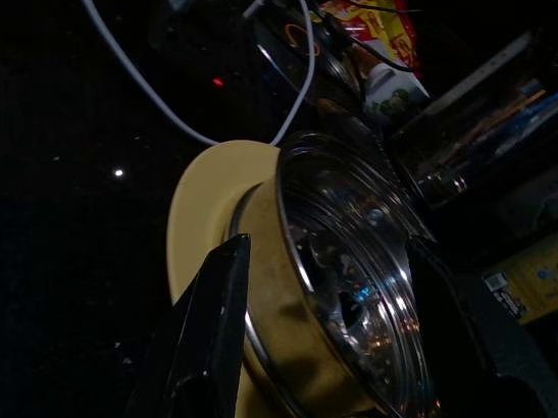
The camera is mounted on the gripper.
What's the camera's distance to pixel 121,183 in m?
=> 0.175
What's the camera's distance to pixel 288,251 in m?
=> 0.149
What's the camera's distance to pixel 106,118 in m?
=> 0.189
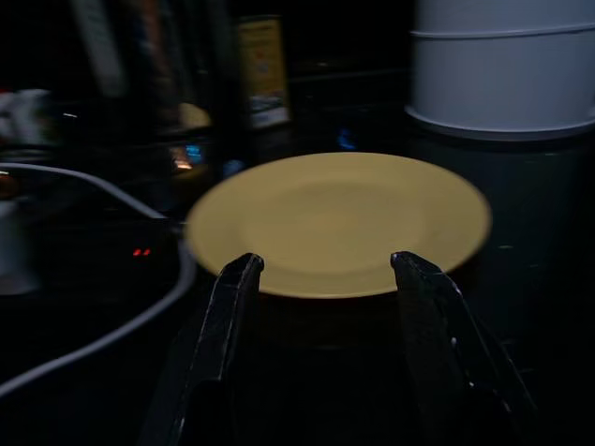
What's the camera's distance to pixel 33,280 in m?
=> 0.211
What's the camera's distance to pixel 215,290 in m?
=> 0.084
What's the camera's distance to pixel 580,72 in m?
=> 0.373
